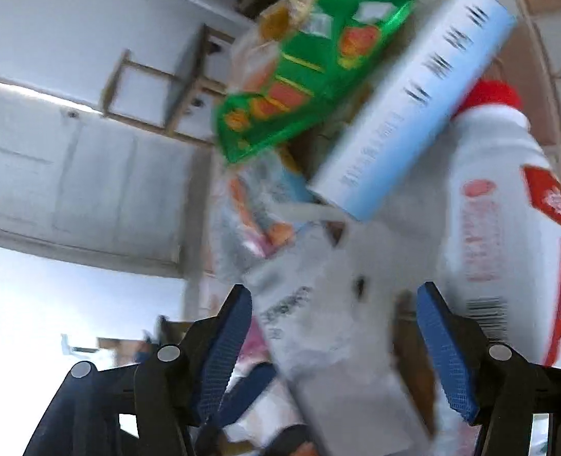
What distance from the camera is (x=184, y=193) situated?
7.029 ft

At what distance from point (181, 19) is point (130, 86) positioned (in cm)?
55.8

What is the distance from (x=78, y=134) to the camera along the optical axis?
165.0 cm

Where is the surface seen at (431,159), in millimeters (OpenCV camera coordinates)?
(97, -45, 188)

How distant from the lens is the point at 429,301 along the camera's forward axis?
0.327 feet

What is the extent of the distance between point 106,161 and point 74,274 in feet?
2.334

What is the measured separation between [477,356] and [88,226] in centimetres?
214.8

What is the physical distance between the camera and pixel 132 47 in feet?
4.843

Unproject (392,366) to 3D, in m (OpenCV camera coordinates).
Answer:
(0.065, 0.085, 0.174)

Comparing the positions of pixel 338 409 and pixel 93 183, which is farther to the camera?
pixel 93 183

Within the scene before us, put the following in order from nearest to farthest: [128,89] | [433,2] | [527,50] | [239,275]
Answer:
1. [527,50]
2. [433,2]
3. [239,275]
4. [128,89]

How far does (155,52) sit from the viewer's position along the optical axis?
1.544 m

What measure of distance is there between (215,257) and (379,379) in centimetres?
22.0

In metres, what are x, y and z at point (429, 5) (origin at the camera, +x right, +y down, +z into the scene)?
(0.117, -0.190, 0.201)

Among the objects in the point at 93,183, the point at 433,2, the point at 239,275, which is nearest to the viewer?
the point at 433,2

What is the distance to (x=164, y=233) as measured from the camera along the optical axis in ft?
6.886

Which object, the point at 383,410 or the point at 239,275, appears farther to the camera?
the point at 239,275

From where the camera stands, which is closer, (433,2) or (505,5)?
(505,5)

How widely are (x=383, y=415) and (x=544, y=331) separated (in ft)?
0.377

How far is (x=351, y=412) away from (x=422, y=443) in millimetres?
48

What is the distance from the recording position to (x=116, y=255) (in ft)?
6.299

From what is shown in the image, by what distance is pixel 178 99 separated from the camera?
1.199 m

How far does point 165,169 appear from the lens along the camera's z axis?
2.026m
